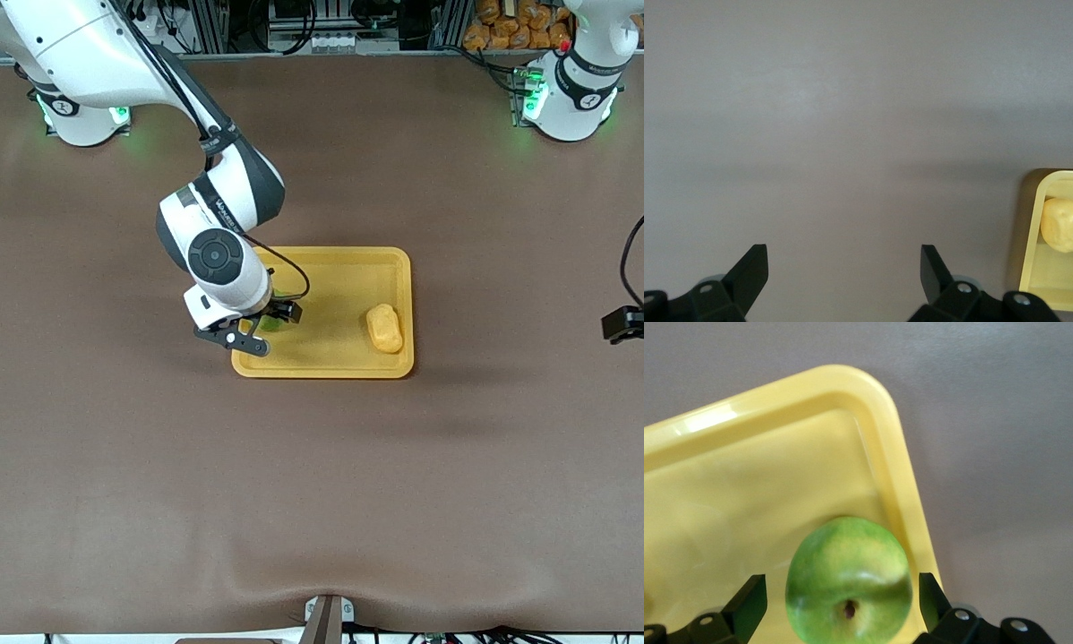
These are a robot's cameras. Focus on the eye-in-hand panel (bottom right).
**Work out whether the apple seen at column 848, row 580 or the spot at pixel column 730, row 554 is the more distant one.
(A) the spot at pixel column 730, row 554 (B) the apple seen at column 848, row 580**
(A)

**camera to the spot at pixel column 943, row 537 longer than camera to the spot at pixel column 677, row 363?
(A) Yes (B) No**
(A)

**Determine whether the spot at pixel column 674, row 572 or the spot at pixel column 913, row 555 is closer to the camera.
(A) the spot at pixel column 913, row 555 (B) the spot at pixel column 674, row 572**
(A)

